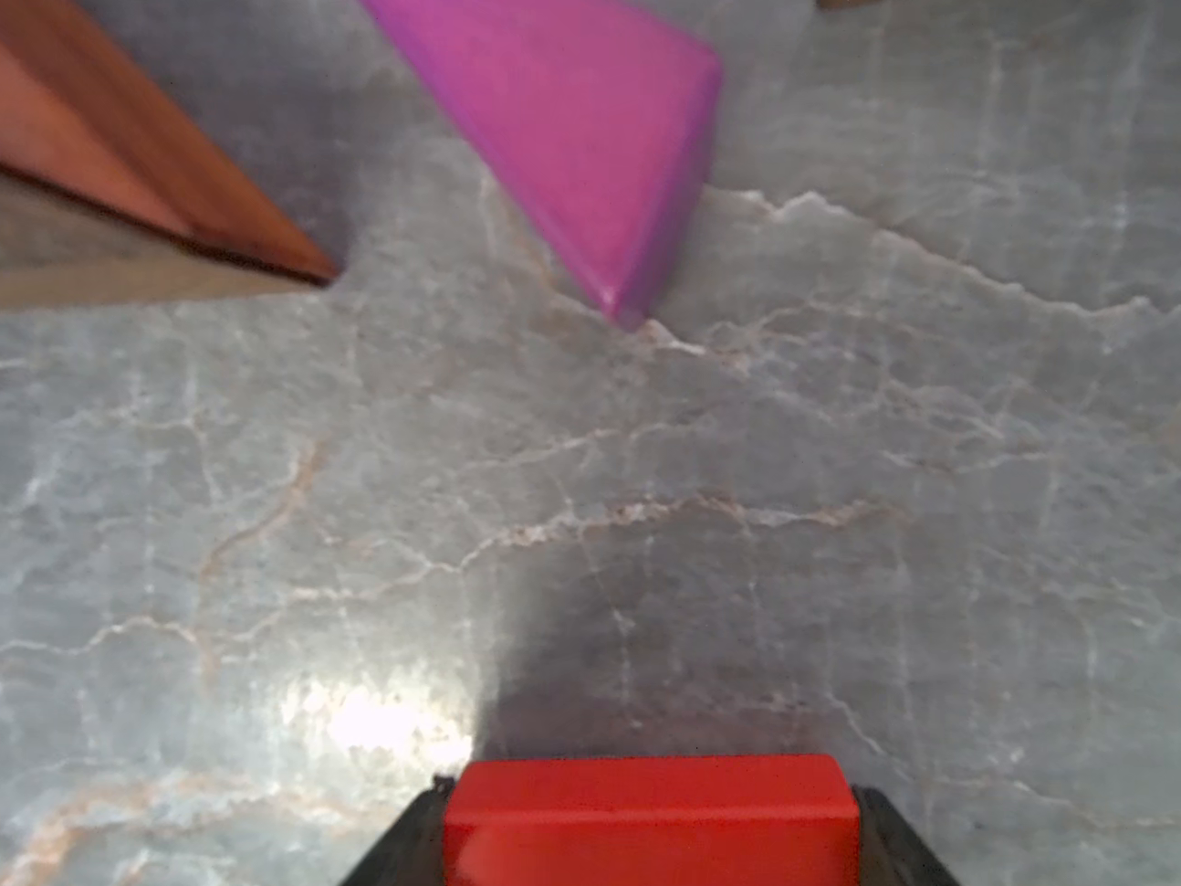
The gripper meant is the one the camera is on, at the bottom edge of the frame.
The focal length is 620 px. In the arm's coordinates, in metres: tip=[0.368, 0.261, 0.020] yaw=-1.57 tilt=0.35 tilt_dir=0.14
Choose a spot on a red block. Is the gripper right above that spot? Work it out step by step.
Red block: pixel (647, 882)
Going straight down, the gripper lands at: (641, 837)
Offset right in the picture ~ 0.001 m
Offset up in the picture ~ 0.000 m
Picture right, in the arm's axes = (cos(yaw), sin(yaw)) = (cos(-1.57), sin(-1.57)) = (0.001, -1.000)
Picture up, in the arm's axes = (-sin(yaw), cos(yaw)) = (1.000, 0.001)
Move = offset right * picture right + offset up * picture up = 0.001 * (0.001, -1.000) + 0.000 * (1.000, 0.001) = (0.000, -0.001) m
New position = tip + move = (0.368, 0.261) + (0.000, -0.001) = (0.368, 0.260) m
Length of the move = sqrt(0.000**2 + (-0.001)**2) = 0.001 m
Lined up (within 0.02 m)? 0.001 < 0.02, so yes
